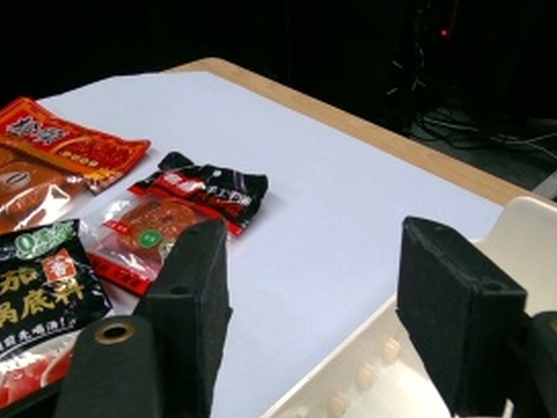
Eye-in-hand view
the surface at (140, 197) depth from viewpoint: 376 millimetres.
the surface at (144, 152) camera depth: 447 millimetres.
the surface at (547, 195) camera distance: 1497 millimetres.
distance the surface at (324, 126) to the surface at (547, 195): 1302 millimetres.
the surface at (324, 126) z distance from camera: 515 millimetres.
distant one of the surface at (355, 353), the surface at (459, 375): The surface at (355, 353).
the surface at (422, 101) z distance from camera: 1952 millimetres.
